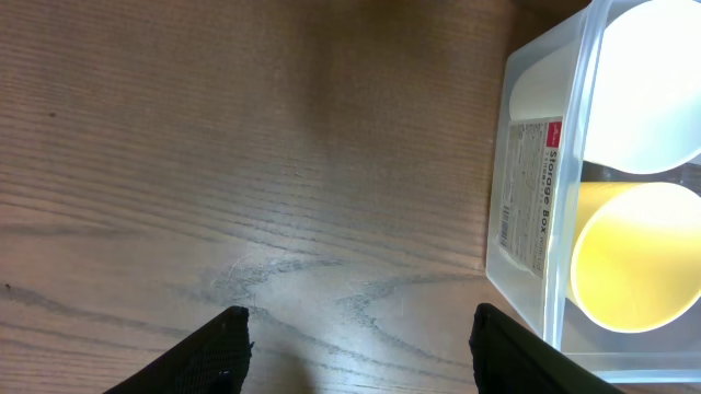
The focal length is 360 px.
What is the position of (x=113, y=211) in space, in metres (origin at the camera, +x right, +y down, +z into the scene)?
(-0.161, 0.009, 0.237)

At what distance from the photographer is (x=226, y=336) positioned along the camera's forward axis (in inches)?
3.41

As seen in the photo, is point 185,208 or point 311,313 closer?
point 185,208

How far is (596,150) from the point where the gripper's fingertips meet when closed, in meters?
0.158

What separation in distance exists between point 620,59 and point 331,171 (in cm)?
16.7

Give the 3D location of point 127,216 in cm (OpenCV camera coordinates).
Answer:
(-15.2, 1.2, 23.8)

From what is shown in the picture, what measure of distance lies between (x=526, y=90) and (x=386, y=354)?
21.1 centimetres

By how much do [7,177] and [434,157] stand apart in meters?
0.281

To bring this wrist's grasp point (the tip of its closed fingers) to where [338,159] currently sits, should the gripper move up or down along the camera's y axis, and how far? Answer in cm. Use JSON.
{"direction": "up", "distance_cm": 6.0}

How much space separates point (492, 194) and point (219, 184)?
0.191 m

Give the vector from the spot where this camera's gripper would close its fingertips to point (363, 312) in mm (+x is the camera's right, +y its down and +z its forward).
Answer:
(8, 52, 169)

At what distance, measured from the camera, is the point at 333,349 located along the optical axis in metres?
0.268

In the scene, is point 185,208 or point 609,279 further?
point 185,208

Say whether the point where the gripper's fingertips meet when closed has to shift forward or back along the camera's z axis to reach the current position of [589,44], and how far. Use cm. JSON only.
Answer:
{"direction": "forward", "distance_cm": 5.8}

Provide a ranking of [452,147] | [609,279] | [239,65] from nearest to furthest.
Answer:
1. [609,279]
2. [239,65]
3. [452,147]

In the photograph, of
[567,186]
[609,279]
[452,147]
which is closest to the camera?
[567,186]

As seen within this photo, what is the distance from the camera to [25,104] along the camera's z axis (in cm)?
22.1

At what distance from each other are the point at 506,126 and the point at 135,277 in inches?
10.88

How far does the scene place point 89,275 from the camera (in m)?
0.243

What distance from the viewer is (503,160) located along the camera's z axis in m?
0.240

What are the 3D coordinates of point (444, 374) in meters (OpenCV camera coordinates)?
(0.072, 0.140, 0.279)

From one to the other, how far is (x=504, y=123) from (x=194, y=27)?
0.696ft

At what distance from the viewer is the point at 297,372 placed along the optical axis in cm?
26.9

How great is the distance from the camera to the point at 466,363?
279 millimetres

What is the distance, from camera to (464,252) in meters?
0.262

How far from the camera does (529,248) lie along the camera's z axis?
0.191m
